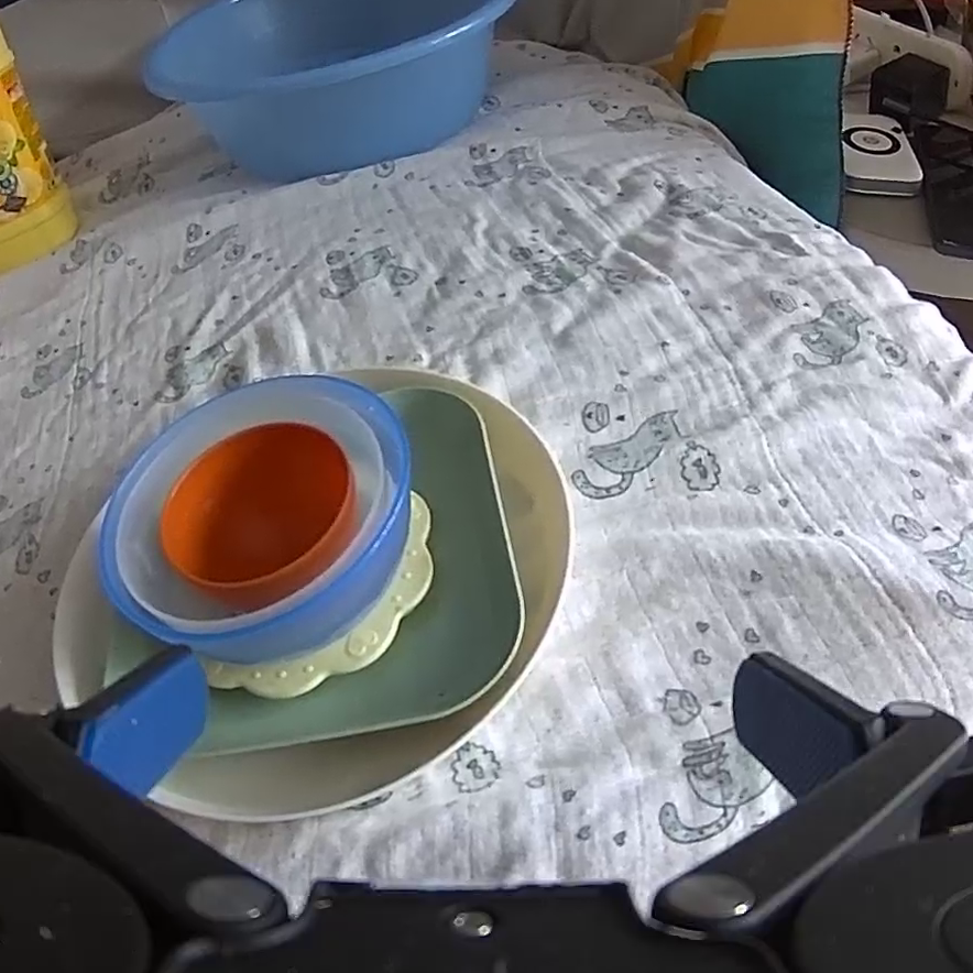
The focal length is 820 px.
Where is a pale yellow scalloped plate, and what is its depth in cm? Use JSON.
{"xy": [375, 632], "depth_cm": 24.8}
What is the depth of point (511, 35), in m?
0.651
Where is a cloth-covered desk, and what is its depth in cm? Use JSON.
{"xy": [712, 349], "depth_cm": 33.5}
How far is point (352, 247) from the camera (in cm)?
45.4
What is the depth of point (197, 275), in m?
0.474
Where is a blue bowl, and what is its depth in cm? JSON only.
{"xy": [260, 602], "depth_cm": 22.9}
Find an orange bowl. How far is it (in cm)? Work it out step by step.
Position in the image: (260, 518)
Edges: (187, 584), (338, 442)
Apparent size = √((338 - 187)² + (584 - 442)²) = 207 px
True size ≈ 6.6 cm
Depth = focal length · true size / apparent size = 820 · 6.6 / 207 = 26.1 cm
